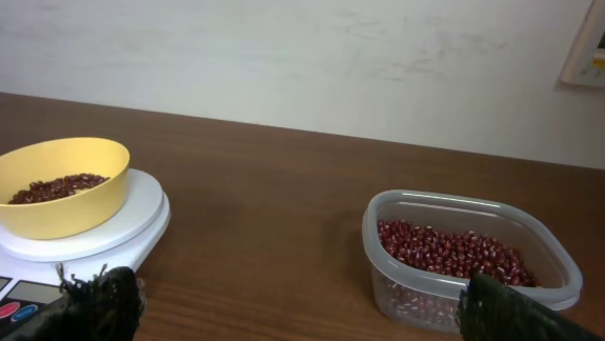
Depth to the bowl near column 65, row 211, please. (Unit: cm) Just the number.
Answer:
27
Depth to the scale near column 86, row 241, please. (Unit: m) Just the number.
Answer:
0.29
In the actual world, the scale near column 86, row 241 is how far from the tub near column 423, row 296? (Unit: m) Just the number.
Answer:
0.28
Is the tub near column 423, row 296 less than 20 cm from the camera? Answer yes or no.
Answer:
no
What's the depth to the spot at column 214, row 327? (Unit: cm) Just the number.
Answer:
28
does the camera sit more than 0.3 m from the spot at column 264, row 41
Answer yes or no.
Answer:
yes
